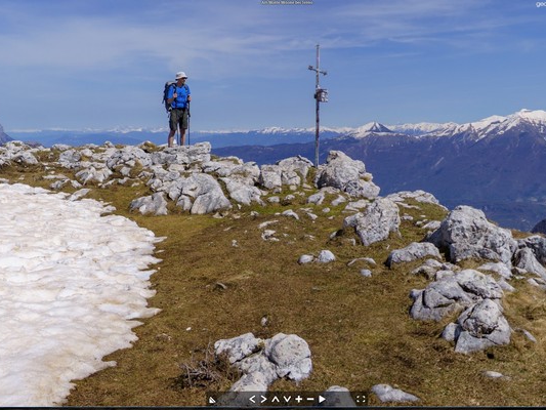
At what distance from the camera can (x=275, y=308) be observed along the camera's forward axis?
52.3 feet

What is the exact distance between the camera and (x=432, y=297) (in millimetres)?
14278

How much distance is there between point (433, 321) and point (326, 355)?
156 inches

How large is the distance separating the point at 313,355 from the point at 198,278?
8.85 m

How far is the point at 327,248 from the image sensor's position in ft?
72.6

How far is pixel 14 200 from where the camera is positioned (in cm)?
3135

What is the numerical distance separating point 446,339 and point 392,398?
3.66 meters

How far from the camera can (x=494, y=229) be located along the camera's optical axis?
19075 millimetres

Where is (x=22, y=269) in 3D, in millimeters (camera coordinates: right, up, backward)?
(-10658, -2722, -18841)

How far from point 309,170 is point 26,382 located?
34.5 m

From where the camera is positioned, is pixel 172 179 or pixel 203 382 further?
pixel 172 179

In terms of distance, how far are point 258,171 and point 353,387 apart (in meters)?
31.2

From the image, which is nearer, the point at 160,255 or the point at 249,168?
the point at 160,255

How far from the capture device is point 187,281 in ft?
63.5

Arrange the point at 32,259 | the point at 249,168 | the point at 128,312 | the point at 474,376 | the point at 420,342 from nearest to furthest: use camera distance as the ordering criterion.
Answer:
the point at 474,376 → the point at 420,342 → the point at 128,312 → the point at 32,259 → the point at 249,168

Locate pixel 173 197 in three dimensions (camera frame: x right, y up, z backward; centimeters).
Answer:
(-768, 59, -3396)

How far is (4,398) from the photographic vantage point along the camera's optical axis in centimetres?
1000

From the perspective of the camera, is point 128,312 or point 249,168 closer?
point 128,312

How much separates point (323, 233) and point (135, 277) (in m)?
10.7

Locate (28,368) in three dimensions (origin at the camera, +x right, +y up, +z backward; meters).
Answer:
(-6.26, -4.19, -11.35)

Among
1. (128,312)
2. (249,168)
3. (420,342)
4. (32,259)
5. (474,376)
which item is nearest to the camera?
(474,376)

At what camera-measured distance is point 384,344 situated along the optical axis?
12650 millimetres

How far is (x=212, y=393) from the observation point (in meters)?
10.3
